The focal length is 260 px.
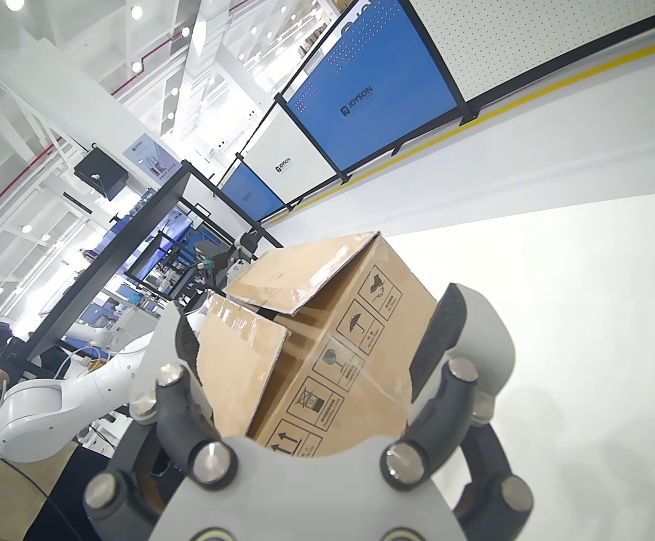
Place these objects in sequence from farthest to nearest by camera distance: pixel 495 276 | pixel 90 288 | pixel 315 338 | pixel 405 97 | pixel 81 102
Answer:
pixel 81 102 → pixel 405 97 → pixel 90 288 → pixel 495 276 → pixel 315 338

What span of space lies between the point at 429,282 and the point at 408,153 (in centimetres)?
241.5

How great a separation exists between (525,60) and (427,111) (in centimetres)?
75.0

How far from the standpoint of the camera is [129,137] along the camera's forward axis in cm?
328.4

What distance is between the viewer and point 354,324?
239 mm

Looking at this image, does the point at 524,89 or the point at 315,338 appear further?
the point at 524,89

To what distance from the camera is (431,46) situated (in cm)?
179.5

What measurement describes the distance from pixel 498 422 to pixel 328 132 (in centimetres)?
308.9

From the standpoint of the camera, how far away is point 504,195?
131.5 centimetres

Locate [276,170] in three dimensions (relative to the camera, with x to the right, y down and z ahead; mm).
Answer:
(-749, -1384, 3629)

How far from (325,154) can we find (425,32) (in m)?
1.555

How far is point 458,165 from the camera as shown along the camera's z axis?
1.767 meters

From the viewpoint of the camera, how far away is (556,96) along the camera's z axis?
57.67 inches

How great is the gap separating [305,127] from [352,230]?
149.4cm

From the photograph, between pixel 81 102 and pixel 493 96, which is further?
pixel 81 102

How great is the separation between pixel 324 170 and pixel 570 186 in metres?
2.589

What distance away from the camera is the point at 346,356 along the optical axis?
235 millimetres

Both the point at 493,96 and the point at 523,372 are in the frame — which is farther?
the point at 493,96

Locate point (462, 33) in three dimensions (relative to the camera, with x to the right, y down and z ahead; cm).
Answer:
(90.7, -158.9, 164.5)

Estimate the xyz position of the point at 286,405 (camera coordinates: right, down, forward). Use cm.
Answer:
(-3.4, 11.1, 20.7)

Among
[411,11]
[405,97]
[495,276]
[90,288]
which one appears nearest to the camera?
[495,276]

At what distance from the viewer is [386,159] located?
108.46 inches

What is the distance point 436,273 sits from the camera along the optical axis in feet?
1.292
